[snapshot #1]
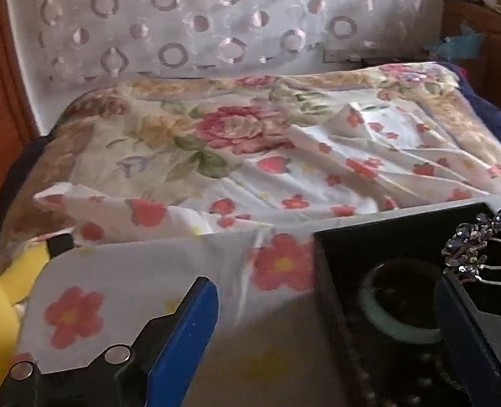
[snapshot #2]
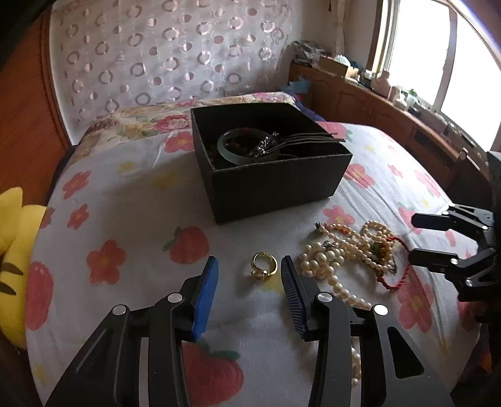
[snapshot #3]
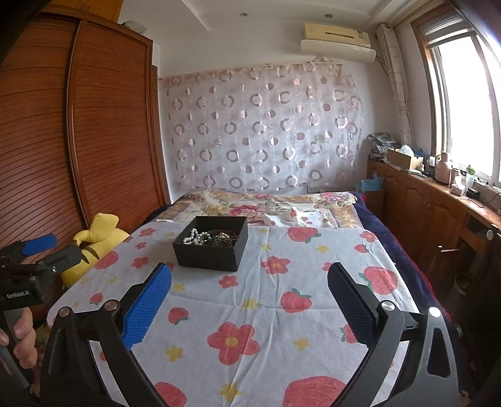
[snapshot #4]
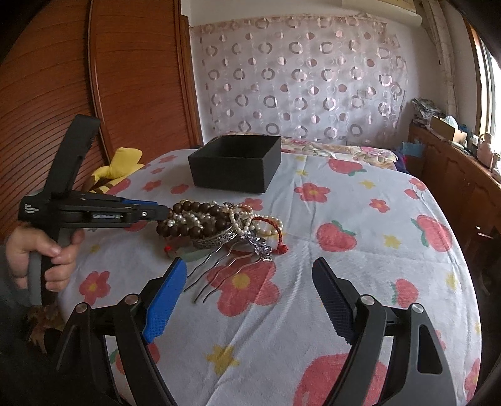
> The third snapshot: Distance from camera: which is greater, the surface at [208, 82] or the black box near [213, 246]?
The surface at [208, 82] lies farther out.
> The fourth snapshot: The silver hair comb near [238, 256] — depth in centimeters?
Estimated at 19.6 cm.
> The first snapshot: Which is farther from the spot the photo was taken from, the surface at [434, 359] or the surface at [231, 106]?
The surface at [231, 106] is further.
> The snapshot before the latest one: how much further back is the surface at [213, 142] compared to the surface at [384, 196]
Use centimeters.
Around 52.4 cm deeper.
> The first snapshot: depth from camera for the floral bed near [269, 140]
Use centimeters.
The depth is 90.7 cm.
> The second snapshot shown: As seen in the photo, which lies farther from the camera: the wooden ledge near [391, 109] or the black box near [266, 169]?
The wooden ledge sits farther back.
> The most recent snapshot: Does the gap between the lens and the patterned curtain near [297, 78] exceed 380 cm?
no
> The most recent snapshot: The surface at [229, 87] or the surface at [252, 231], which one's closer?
The surface at [252, 231], I think.
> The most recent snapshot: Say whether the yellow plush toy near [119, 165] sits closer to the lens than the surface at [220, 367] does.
no
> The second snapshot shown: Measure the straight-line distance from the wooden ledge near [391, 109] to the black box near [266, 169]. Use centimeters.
Around 143.0 cm, point to point.
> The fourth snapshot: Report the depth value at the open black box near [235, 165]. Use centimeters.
The open black box near [235, 165] sits about 27.3 cm away.
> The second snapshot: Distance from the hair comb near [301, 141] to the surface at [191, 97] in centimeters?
Approximately 191.7 cm.
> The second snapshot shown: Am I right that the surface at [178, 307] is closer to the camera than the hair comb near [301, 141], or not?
yes
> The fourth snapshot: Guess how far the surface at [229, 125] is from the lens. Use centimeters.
214.0 cm from the camera.
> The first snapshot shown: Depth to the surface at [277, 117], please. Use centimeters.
The depth is 99.5 cm.
